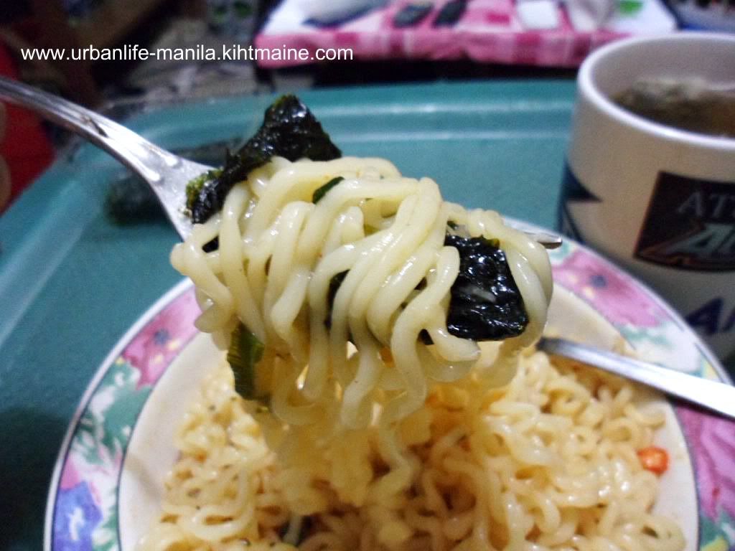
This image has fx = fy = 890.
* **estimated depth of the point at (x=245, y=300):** 0.147 metres.
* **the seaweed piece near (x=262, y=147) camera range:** 0.157 metres.
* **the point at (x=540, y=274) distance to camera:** 0.145 metres.
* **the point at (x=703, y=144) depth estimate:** 0.164 metres.
